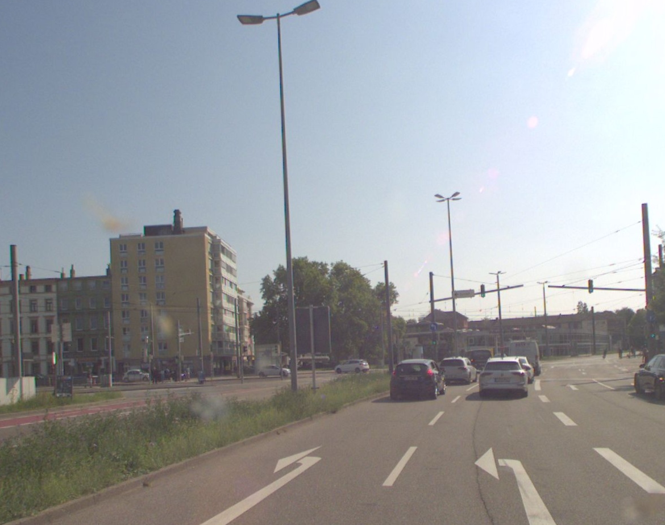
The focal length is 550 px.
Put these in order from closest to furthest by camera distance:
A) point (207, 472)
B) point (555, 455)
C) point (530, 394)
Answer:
point (207, 472)
point (555, 455)
point (530, 394)

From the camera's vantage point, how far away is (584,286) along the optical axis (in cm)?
3558

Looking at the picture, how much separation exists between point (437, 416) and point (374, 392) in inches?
302

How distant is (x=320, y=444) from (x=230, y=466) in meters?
2.28

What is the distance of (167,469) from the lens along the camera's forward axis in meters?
7.26

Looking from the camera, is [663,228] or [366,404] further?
[663,228]

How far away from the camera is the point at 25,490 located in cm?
532

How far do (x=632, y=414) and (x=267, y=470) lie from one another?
996cm

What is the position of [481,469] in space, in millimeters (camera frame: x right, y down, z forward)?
(2009, 2719, 6991)

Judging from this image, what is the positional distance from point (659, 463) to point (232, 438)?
676 cm

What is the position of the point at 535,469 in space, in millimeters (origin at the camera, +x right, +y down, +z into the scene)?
(2717, 2702, 6916)

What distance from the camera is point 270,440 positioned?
10.3 metres

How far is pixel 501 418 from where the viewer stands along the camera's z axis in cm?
1271

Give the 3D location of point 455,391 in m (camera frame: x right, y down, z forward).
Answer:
(5.28, 5.39, 22.72)

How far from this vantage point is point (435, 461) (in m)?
7.65

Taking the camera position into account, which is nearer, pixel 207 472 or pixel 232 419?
pixel 207 472

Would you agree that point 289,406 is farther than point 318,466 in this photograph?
Yes

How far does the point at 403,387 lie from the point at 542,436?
9163 mm

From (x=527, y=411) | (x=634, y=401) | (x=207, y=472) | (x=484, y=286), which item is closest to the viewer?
(x=207, y=472)

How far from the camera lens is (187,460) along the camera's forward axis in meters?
7.75

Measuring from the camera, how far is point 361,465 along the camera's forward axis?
24.9ft

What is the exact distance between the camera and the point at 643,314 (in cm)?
3423

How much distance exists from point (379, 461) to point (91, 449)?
14.2 ft
